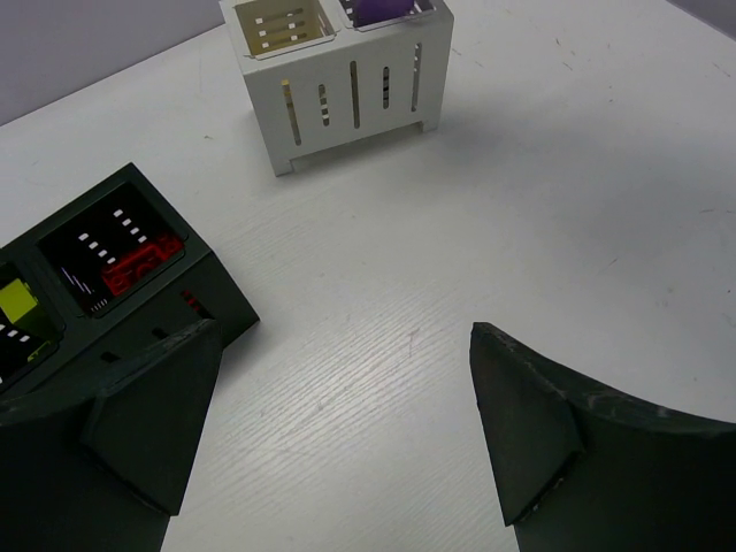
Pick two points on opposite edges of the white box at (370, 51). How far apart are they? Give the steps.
Physical size ≈ 18.7 cm
Opposite edges: (249, 88), (453, 27)
Size in pixels = √((453 - 249)² + (88 - 27)²) = 213 px
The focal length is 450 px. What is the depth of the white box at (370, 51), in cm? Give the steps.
Distance = focal length × physical size / size in pixels = 450 × 18.7 / 213 = 39.5 cm
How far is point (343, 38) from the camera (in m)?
0.379
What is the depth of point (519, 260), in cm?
42.7
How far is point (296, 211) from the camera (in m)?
0.463
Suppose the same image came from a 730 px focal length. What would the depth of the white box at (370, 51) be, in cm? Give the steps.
Distance = focal length × physical size / size in pixels = 730 × 18.7 / 213 = 64.1 cm
